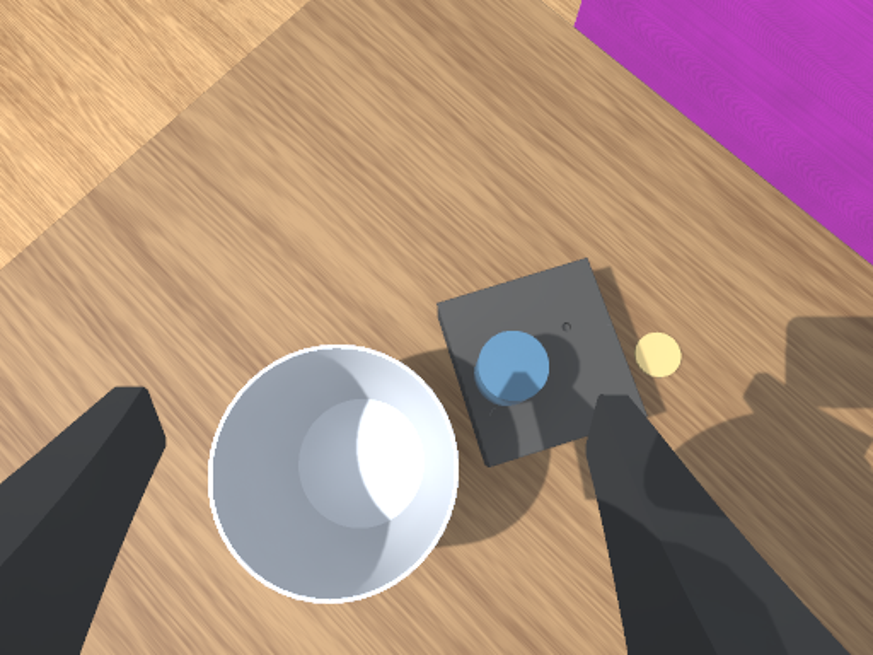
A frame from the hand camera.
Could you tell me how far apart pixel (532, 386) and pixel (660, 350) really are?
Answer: Approximately 9.4 cm.
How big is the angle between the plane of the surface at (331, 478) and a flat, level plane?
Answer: Approximately 0 degrees.
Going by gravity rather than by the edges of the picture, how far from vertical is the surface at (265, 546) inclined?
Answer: Approximately 5 degrees.
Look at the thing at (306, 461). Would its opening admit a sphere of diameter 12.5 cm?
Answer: No.
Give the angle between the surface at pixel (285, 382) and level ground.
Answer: Approximately 84 degrees.
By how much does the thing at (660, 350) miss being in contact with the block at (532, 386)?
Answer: Approximately 1.4 cm.
